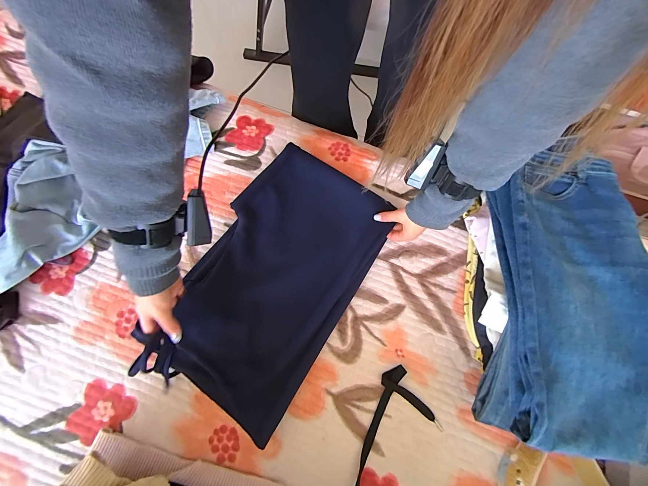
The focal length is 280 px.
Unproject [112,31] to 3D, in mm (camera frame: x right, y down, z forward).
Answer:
(-136, -137, 179)

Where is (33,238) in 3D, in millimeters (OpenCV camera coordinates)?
(-492, -8, 468)

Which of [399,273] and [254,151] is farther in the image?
[254,151]

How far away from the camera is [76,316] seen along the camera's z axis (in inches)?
19.05

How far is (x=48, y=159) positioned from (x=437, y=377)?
2.544 feet

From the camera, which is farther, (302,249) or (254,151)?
(254,151)

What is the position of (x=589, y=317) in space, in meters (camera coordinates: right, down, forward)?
(0.374, 0.105, 0.390)

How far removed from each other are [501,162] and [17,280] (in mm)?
746

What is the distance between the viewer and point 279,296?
49.0 cm

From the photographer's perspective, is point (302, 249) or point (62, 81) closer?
point (62, 81)

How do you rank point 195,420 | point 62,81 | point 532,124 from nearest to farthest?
point 62,81 → point 532,124 → point 195,420

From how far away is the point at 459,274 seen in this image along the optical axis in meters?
0.530

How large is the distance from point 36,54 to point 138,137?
7.5cm

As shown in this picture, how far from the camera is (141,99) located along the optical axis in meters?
0.218

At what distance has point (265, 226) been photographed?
0.518 m

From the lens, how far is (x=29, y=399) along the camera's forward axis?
0.445m

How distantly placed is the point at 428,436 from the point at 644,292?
1.245 feet

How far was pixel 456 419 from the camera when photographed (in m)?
0.457

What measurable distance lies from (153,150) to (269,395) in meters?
0.375

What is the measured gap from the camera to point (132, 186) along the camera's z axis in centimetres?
26.6

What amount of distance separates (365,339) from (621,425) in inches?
13.76

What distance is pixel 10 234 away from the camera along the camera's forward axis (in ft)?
1.441

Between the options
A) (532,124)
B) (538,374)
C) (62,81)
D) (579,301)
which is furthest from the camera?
(579,301)
